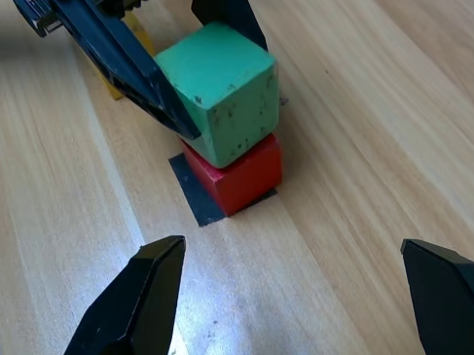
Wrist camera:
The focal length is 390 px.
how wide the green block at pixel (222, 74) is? 4.3cm
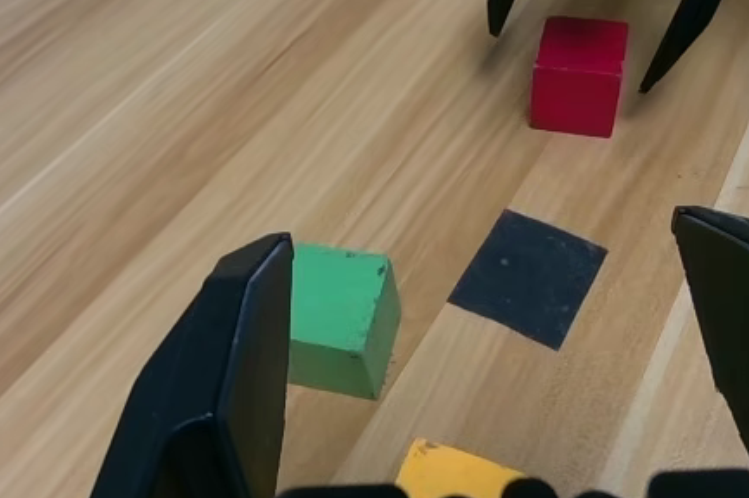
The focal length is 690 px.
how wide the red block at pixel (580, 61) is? 3.8cm
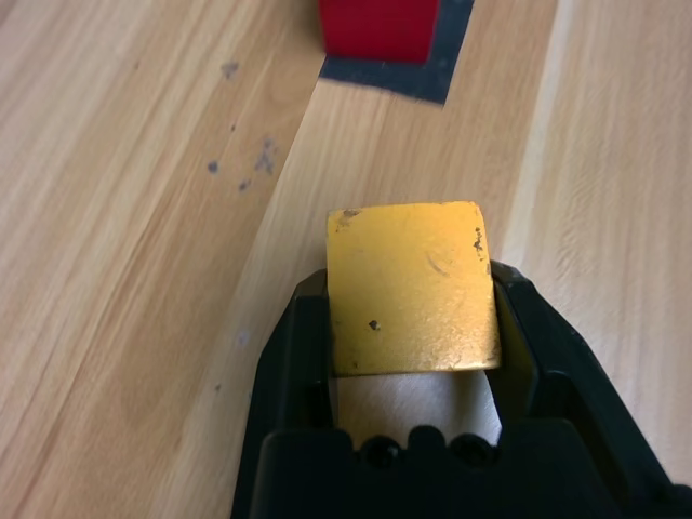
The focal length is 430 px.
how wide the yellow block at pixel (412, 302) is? 3.9cm
